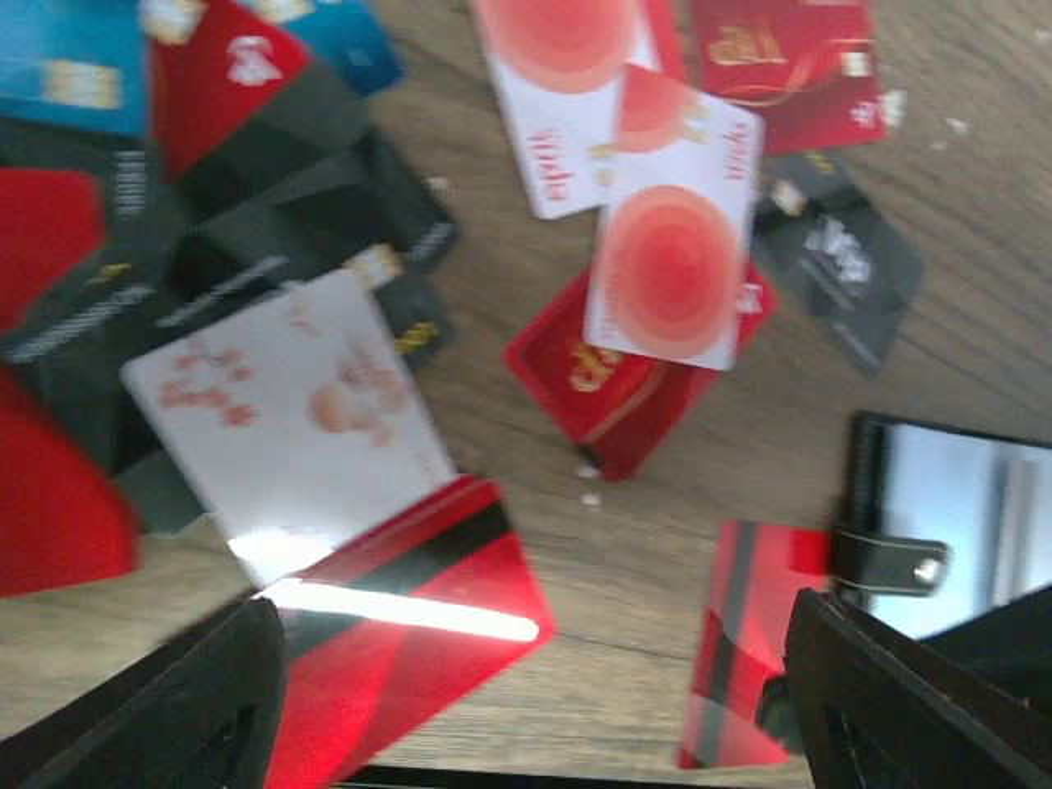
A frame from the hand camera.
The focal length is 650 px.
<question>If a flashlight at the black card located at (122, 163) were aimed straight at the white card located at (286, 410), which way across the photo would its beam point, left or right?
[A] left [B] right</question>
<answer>[B]</answer>
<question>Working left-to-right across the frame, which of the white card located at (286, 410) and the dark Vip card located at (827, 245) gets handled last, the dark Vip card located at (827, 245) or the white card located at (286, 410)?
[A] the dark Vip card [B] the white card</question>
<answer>[A]</answer>
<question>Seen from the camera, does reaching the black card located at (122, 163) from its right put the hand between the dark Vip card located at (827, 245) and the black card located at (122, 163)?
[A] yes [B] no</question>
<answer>[A]</answer>
